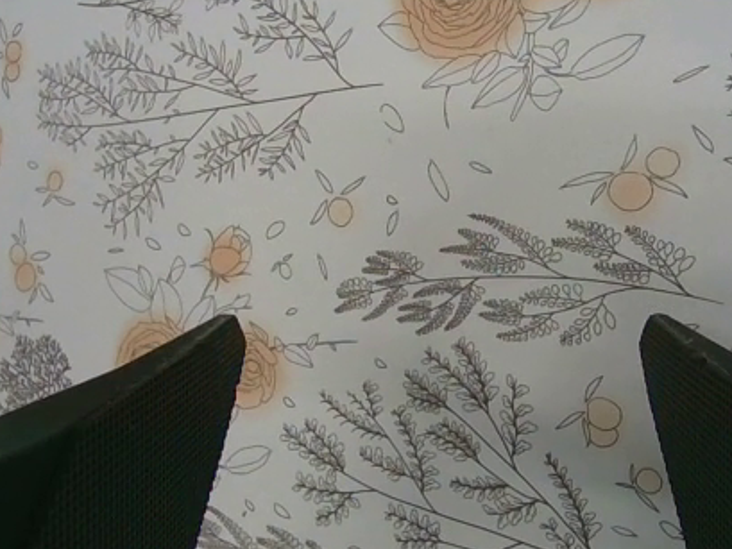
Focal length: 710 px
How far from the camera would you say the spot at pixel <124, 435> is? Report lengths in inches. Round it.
The depth is 4 in.
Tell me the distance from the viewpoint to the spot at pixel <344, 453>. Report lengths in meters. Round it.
The spot at pixel <344, 453> sits about 0.23 m away.
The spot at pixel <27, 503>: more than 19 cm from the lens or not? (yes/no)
No.
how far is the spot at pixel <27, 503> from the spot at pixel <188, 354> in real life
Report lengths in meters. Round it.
Roughly 0.05 m.
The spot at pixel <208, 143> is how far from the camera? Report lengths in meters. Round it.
The spot at pixel <208, 143> sits about 0.25 m away.
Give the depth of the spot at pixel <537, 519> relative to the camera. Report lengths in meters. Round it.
It's roughly 0.20 m from the lens.
